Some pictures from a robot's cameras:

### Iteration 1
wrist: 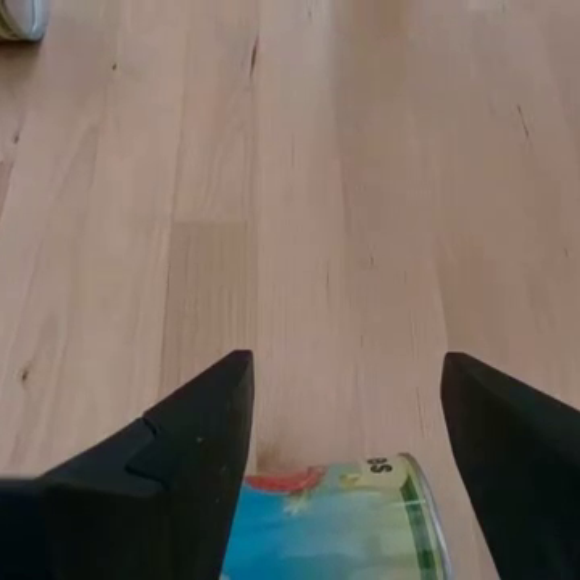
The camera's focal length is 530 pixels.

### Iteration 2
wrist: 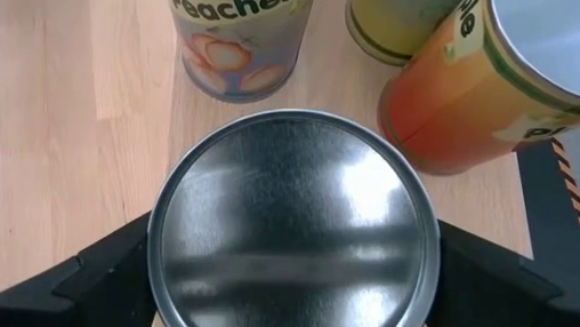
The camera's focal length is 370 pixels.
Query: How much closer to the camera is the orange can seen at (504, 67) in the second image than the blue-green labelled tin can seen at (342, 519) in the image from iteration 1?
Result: 4.8 cm
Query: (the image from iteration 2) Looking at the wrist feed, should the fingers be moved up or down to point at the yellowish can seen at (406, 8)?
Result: up
